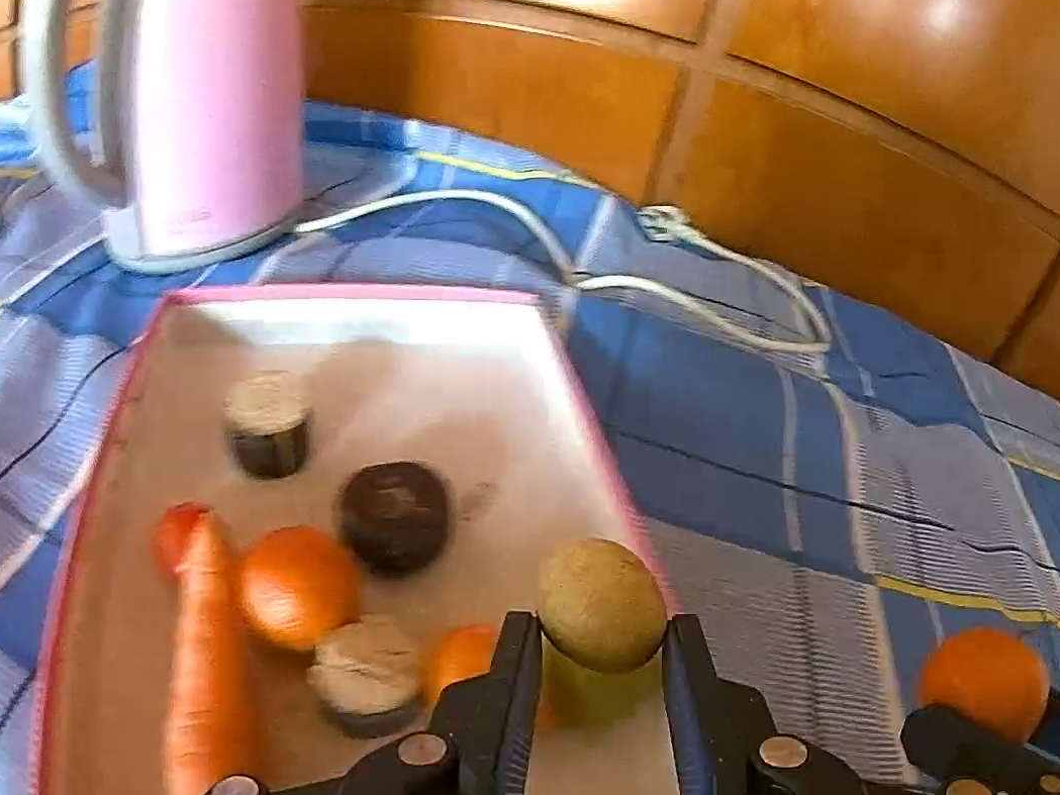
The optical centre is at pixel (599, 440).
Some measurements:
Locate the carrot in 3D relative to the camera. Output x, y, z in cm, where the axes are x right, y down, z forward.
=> -9.6, 6.4, 12.4
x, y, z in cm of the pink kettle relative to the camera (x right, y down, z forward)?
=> -22.3, -16.5, 26.4
